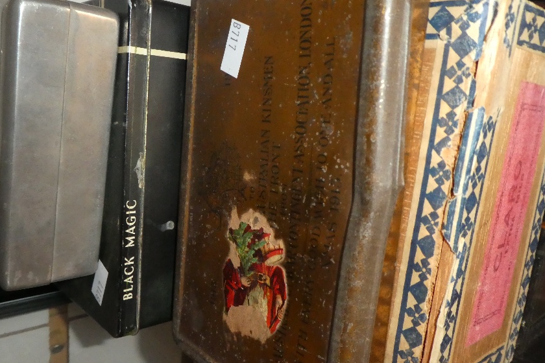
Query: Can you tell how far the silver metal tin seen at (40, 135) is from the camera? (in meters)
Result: 0.292
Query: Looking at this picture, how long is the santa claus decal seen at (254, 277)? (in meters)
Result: 0.061
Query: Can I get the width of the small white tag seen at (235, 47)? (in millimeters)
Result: 9
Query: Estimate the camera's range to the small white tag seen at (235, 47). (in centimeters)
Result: 28.8
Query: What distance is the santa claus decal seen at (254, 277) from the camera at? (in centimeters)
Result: 27.9
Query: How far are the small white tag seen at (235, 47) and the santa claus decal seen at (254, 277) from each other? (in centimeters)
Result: 11.1
